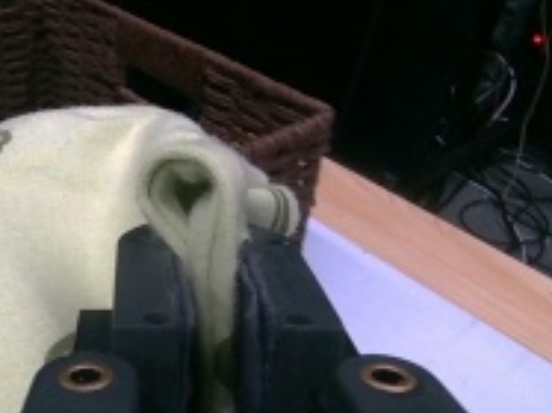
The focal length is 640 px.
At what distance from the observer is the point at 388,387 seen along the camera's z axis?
7.1cm

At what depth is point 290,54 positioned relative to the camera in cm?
145.6

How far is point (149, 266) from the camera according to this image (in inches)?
3.62

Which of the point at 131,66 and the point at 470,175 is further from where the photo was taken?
the point at 470,175

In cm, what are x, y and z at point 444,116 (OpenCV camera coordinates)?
(39.3, -21.4, 168.6)

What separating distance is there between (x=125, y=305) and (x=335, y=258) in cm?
34.5

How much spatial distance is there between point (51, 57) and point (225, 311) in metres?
0.420

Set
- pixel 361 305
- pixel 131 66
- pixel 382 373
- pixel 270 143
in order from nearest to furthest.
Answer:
pixel 382 373
pixel 270 143
pixel 361 305
pixel 131 66

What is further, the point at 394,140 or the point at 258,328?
the point at 394,140

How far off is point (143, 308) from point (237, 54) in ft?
4.621

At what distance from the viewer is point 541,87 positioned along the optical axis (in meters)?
1.830

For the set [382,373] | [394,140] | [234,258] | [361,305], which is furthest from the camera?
[394,140]

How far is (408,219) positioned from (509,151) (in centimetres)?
150.9

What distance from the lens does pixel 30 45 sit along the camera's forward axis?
17.84 inches

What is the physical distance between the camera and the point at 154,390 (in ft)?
0.248

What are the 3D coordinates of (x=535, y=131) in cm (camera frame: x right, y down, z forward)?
(66.5, -19.2, 187.2)

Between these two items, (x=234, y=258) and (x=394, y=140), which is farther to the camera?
(x=394, y=140)

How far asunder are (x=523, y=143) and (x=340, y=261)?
161.1cm

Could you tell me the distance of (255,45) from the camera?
143.5 cm

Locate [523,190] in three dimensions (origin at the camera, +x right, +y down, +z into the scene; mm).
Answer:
(633, -36, 1848)

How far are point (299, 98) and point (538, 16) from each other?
1656mm

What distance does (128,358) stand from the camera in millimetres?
75

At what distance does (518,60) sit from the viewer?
1819mm
